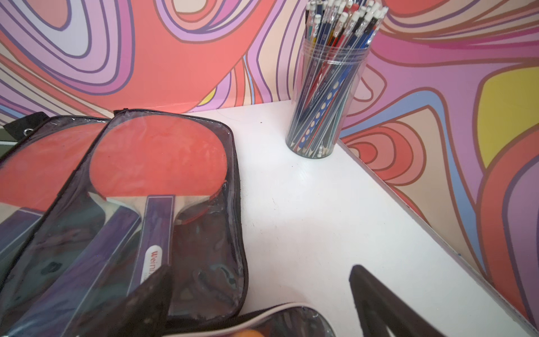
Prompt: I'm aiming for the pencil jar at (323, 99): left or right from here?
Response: Right

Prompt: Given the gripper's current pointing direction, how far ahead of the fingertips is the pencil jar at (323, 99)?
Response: About 20.5cm

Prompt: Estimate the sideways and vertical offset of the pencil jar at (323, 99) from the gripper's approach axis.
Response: 8.3cm right / 5.2cm up

